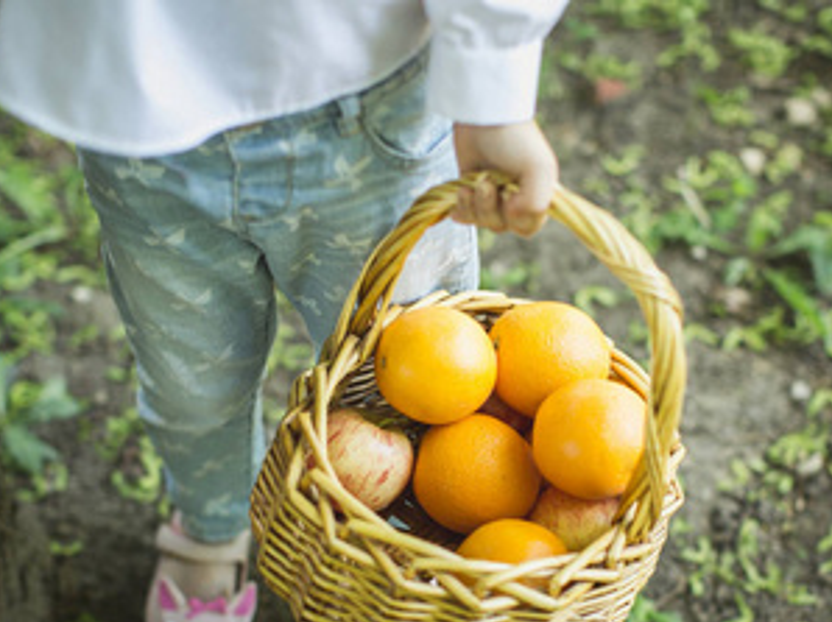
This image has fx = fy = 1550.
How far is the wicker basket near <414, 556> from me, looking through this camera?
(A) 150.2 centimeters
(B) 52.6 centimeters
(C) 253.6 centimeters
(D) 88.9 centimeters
(D)
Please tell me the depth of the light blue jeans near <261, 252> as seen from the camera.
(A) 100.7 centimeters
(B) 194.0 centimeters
(A)
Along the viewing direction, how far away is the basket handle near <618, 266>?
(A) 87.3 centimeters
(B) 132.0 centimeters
(A)
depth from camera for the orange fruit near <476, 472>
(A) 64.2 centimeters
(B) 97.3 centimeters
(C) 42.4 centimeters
(B)
